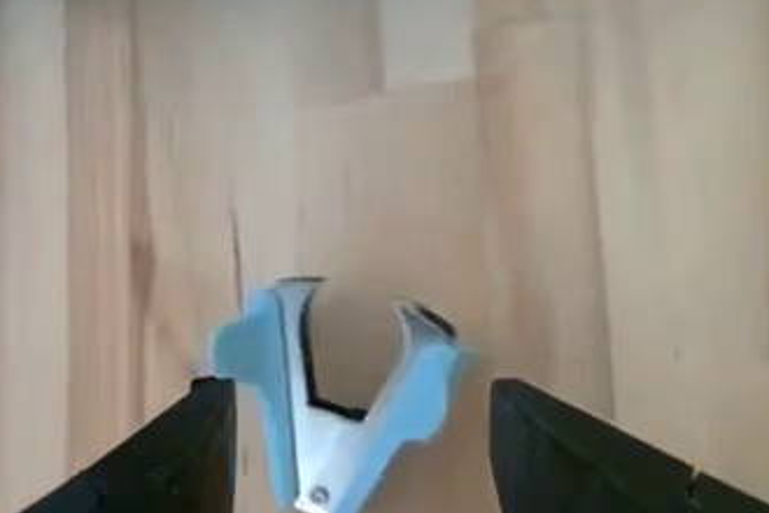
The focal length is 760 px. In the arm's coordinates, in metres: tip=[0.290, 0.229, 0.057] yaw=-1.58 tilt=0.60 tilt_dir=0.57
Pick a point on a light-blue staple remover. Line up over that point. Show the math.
Light-blue staple remover: at (332, 453)
Where the gripper would land: (431, 412)
Offset right in the image ≈ -0.023 m
Offset up in the image ≈ -0.009 m
Image right, in the arm's axes = (cos(yaw), sin(yaw)) = (cos(-1.58), sin(-1.58)) = (-0.009, -1.000)
Image up, in the arm's axes = (-sin(yaw), cos(yaw)) = (1.000, -0.009)
Move = offset right × image right + offset up × image up = -0.023 × (-0.009, -1.000) + (-0.009) × (1.000, -0.009) = (-0.009, 0.023) m
Goal = tip + move = (0.290, 0.229) + (-0.009, 0.023) = (0.281, 0.252) m
Length of the move = √((-0.009)² + 0.023²) = 0.025 m
Lined up before moving (within 0.02 m)? 0.025 ≥ 0.02, so no
